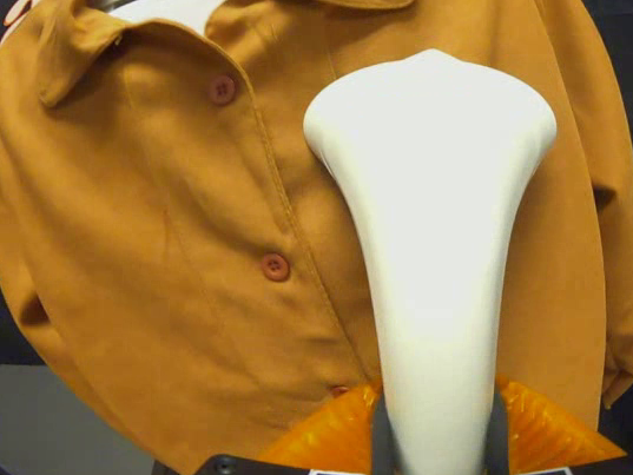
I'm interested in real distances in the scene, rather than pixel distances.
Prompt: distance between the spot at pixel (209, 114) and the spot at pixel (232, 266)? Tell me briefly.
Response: approx 85 mm

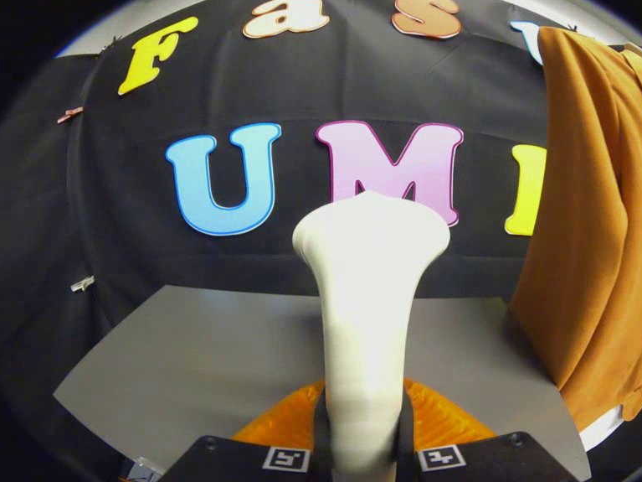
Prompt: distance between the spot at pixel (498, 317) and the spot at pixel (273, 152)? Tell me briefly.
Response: approx 618 mm

